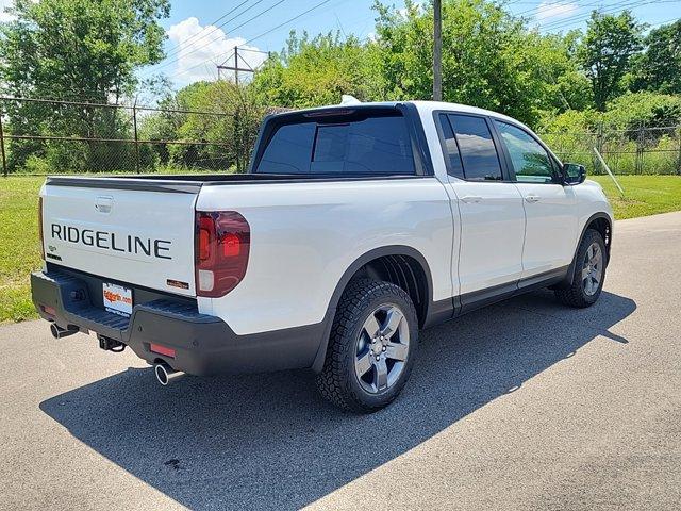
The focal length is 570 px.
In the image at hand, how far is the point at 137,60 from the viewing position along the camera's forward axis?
30047mm

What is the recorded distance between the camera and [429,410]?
3.57 m

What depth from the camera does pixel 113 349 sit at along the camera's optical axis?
338cm

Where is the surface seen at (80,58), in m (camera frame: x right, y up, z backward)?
(-12.85, 9.75, -28.02)

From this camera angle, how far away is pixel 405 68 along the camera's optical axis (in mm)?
19906

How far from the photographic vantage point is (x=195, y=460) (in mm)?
3008

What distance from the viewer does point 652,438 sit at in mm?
3205

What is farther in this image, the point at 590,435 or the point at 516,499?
the point at 590,435

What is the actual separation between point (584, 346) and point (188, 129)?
1881cm

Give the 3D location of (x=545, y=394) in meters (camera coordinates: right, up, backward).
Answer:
(1.37, -0.93, -3.79)

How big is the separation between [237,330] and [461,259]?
1.87m

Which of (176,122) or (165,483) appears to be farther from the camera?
(176,122)

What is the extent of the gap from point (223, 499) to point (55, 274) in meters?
2.01

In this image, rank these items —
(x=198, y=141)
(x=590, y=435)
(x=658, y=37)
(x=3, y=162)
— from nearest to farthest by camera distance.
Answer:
(x=590, y=435) → (x=3, y=162) → (x=198, y=141) → (x=658, y=37)

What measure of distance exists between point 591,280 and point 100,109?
22.5 m

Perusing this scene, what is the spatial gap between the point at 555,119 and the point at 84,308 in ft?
134

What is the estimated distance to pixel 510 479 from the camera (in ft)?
9.24

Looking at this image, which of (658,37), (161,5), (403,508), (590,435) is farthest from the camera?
(658,37)

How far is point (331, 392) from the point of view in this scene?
334 centimetres

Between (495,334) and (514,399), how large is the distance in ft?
4.48

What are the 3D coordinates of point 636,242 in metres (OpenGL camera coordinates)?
(5.24, 0.24, -10.03)

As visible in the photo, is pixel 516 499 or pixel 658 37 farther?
pixel 658 37

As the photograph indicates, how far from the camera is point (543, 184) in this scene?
197 inches
